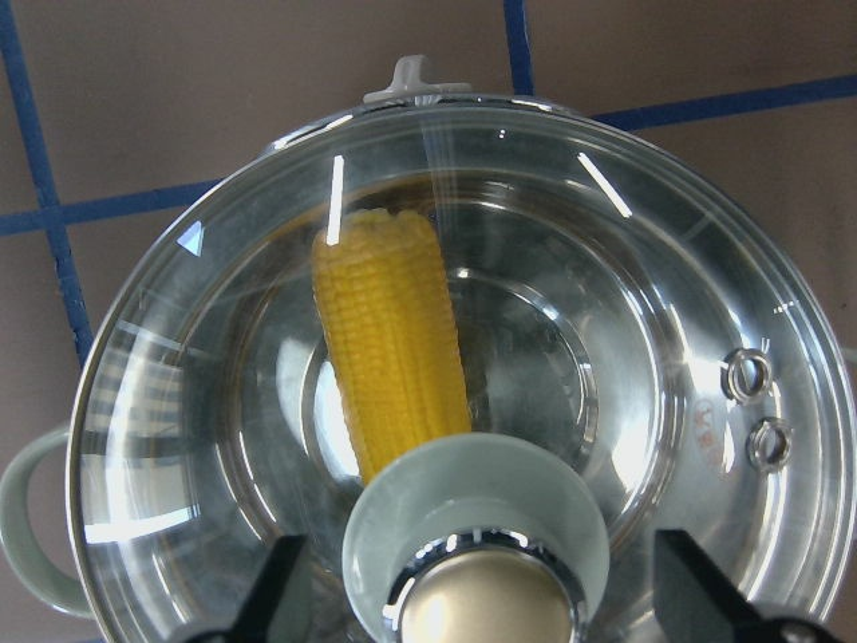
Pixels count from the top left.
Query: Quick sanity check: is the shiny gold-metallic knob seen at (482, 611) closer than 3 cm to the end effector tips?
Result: Yes.
